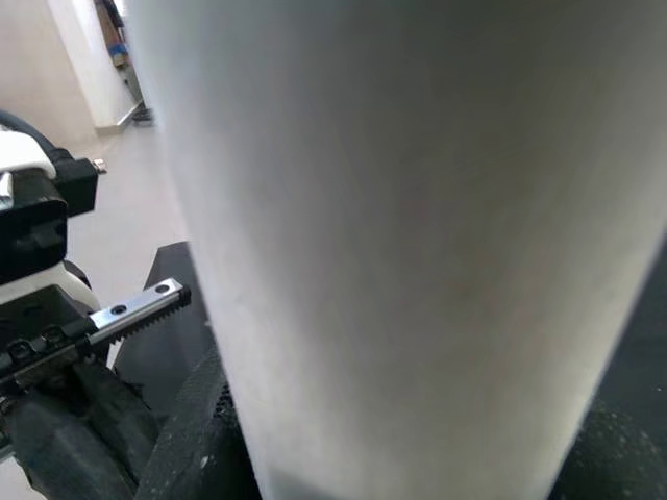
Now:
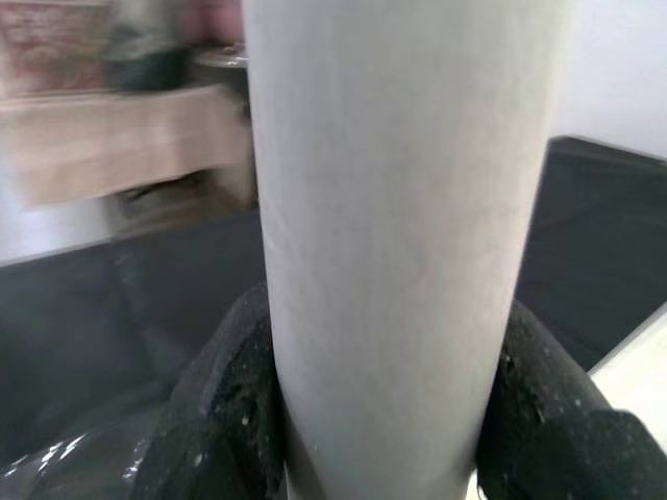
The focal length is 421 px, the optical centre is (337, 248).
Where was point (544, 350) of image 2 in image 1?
on the gripper
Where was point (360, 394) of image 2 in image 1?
out of view
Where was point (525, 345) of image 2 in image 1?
on the gripper
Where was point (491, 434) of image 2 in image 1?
out of view
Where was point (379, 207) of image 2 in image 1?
out of view
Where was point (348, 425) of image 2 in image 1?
out of view
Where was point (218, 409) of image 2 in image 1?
on the gripper
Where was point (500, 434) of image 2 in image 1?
on the gripper
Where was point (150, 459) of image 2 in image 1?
on the gripper
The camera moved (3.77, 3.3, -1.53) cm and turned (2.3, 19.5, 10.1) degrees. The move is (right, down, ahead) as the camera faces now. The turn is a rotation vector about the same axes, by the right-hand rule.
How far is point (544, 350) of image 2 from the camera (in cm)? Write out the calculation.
Match in image 1: it moves with the camera, so can't triangulate
Depth ≈ 6.3 cm
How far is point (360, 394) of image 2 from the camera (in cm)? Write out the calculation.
Match in image 1: out of view, so can't triangulate
Depth ≈ 5.7 cm
